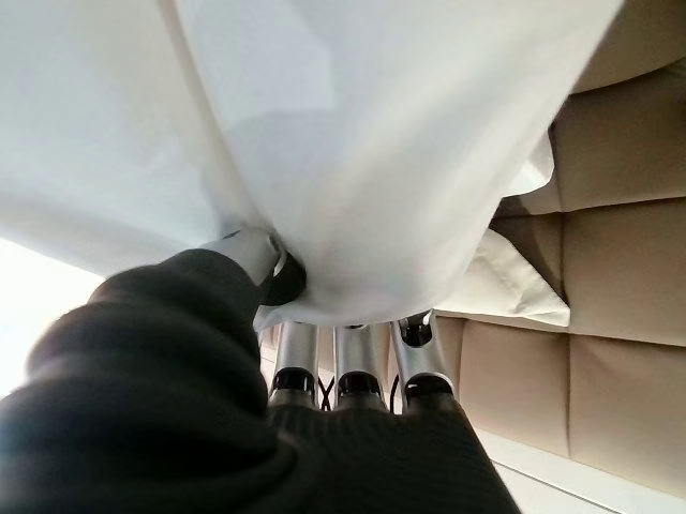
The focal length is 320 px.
Prompt: What distance separates the spot at pixel column 510, row 223 from the camera?
Response: approximately 52.1cm

